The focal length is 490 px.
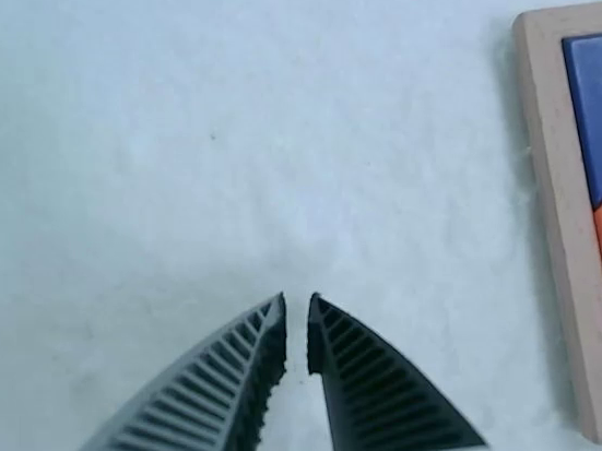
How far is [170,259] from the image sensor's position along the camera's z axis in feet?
0.485

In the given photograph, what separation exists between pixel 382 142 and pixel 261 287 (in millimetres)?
56

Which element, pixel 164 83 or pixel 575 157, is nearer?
pixel 575 157

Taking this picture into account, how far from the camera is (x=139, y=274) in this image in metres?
0.148

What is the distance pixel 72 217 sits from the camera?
151mm

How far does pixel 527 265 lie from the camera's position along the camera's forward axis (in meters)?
0.140

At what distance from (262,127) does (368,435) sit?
0.095m

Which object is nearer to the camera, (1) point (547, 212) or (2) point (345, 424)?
(2) point (345, 424)

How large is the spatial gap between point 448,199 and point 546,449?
0.074m

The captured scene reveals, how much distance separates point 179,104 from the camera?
5.99 inches

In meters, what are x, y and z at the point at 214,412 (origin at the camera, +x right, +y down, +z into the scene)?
(-0.016, 0.034, 0.090)

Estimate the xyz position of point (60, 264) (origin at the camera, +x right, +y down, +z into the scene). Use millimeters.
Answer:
(-72, 12, 150)

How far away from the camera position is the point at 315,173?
0.483 feet

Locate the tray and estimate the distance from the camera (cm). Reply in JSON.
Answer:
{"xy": [552, 224], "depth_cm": 13.4}

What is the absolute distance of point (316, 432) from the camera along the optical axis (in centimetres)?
14.0

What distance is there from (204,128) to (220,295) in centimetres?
5.1

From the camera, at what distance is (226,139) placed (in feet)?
0.493

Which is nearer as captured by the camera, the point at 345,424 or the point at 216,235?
the point at 345,424
